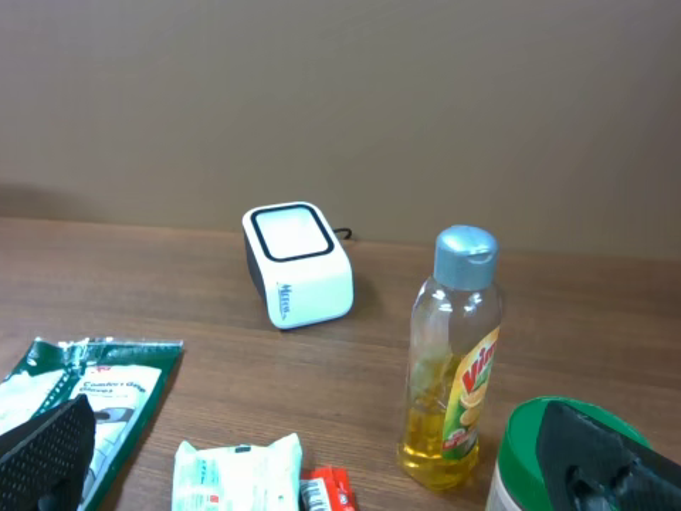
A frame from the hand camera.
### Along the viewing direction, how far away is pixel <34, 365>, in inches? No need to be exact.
15 in.

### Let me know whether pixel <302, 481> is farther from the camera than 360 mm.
No.

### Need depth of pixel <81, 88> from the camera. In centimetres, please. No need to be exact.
61 cm.

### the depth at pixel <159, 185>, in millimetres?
658 mm.

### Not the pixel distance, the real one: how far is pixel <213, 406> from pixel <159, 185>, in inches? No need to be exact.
16 in.

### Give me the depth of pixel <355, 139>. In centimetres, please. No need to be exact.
58 cm.

